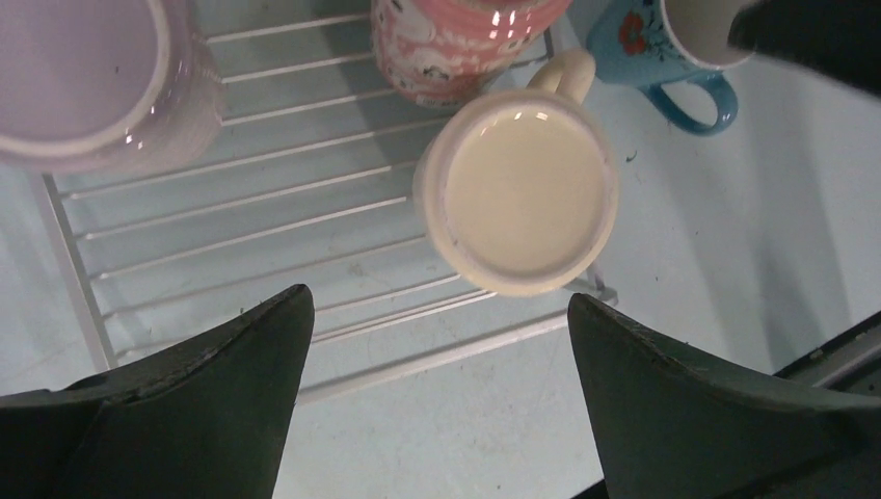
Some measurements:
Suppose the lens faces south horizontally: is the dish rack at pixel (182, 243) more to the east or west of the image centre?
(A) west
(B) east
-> (B) east
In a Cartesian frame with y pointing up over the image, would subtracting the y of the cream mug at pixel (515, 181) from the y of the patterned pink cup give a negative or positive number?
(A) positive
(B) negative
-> (A) positive
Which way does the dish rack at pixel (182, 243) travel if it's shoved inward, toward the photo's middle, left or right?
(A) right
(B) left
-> (A) right
